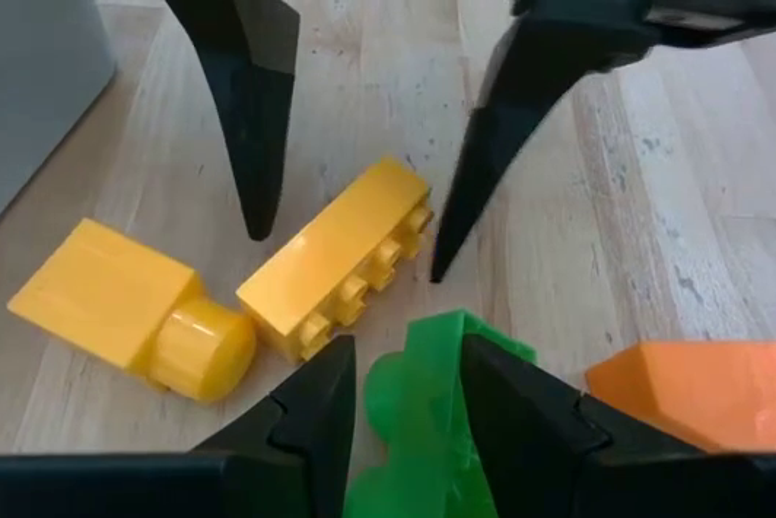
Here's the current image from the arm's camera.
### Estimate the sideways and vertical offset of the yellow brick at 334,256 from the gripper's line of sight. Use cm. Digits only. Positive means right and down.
-1.8, -1.3

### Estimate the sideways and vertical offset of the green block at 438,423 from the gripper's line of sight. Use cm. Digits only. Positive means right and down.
0.7, 1.4

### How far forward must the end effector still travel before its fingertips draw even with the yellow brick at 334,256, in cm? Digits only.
3.0

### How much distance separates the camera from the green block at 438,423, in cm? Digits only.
10.6

